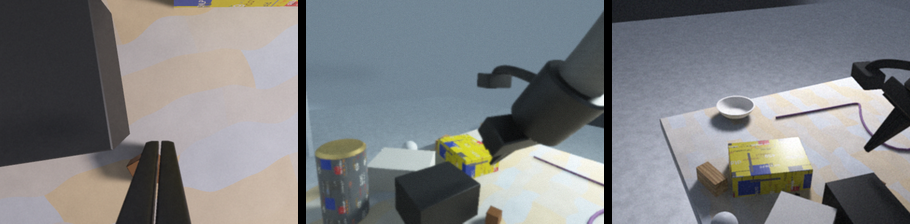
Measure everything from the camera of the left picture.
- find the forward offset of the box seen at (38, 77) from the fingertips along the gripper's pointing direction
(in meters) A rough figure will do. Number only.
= 0.04
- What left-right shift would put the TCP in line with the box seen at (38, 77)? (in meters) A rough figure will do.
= left 0.07
